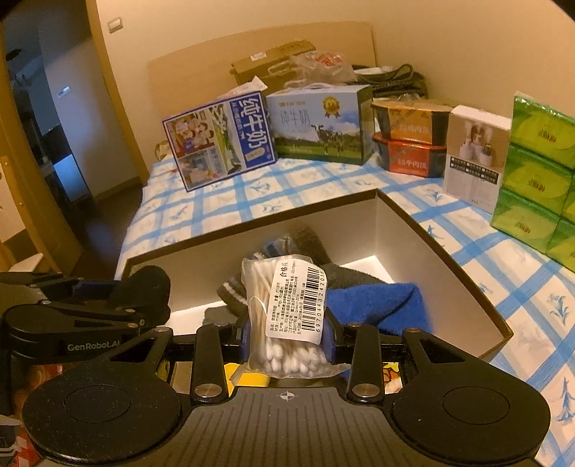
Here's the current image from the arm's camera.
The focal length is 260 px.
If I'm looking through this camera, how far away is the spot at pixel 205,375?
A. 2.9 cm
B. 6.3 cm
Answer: B
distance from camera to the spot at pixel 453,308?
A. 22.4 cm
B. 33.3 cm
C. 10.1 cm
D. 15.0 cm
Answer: A
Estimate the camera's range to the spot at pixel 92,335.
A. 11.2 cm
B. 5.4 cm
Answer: A
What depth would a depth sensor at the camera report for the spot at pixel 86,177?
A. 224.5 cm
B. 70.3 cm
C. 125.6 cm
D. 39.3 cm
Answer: A
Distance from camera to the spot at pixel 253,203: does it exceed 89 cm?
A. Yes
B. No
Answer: B
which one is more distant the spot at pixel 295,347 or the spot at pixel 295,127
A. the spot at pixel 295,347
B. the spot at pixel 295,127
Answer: B
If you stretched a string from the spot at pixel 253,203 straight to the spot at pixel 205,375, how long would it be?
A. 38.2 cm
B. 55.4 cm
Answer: B
